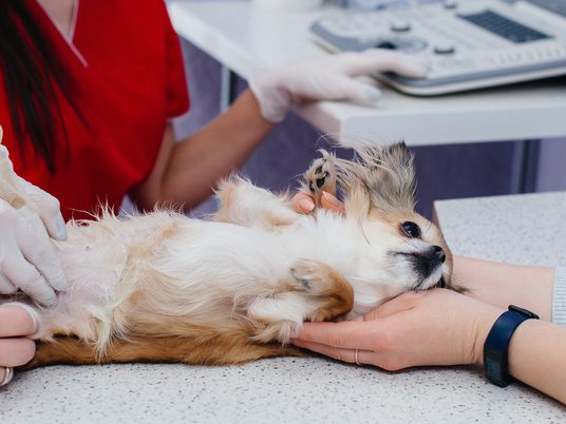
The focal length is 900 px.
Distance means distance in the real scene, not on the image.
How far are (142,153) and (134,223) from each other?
2.14 feet

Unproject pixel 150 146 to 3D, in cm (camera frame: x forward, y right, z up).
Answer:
(174, -26, 13)

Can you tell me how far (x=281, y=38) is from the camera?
2.02 metres

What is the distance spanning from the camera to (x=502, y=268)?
1076 mm

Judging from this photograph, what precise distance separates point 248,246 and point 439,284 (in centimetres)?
22

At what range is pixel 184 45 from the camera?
2.40 metres

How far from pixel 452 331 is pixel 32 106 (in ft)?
2.76

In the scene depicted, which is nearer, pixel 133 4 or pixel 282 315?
pixel 282 315

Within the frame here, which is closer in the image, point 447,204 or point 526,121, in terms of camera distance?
point 447,204

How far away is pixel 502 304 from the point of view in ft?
3.42

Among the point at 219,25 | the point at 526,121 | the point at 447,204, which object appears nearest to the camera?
the point at 447,204

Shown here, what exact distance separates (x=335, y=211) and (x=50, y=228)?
1.13ft

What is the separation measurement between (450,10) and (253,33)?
0.45m

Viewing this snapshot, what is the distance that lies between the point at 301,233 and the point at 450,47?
2.69 ft

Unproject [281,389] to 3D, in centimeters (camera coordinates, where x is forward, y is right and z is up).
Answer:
(89, 0, -18)

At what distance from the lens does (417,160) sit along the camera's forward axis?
2667mm

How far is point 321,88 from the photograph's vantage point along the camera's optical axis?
1595 mm

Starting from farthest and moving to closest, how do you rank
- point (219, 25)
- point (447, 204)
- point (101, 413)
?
point (219, 25) → point (447, 204) → point (101, 413)

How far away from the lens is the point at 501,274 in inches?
42.1

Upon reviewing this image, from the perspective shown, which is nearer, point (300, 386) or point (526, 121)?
point (300, 386)

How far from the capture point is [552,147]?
8.34 ft

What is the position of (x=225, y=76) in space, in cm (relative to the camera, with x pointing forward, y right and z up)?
(226, -15, 34)

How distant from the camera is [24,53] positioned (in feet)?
4.79
